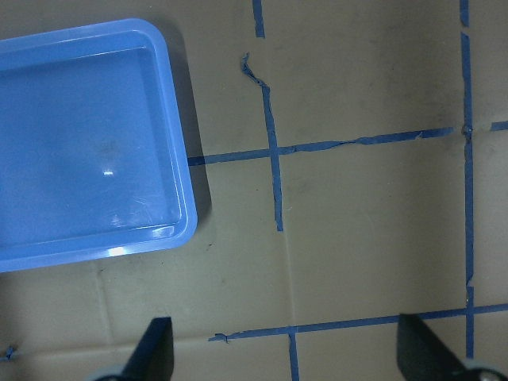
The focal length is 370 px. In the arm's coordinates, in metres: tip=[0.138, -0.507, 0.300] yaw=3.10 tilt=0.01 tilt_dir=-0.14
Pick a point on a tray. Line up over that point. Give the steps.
Tray: pixel (80, 143)
Spot straight below the gripper: (268, 209)
Gap right in the picture ≈ -0.230 m
Gap up in the picture ≈ 0.089 m
Picture right, in the arm's axes = (cos(yaw), sin(yaw)) = (cos(3.10), sin(3.10)) = (-0.999, 0.042)
Picture up, in the arm's axes = (-sin(yaw), cos(yaw)) = (-0.042, -0.999)
Move = gap right × picture right + gap up × picture up = -0.230 × (-0.999, 0.042) + 0.089 × (-0.042, -0.999) = (0.226, -0.099) m
New position = tip + move = (0.138, -0.507) + (0.226, -0.099) = (0.364, -0.606) m
Length of the move = √(0.226² + (-0.099)²) = 0.247 m
Lined up to begin with (within 0.02 m)? 0.247 ≥ 0.02, so no
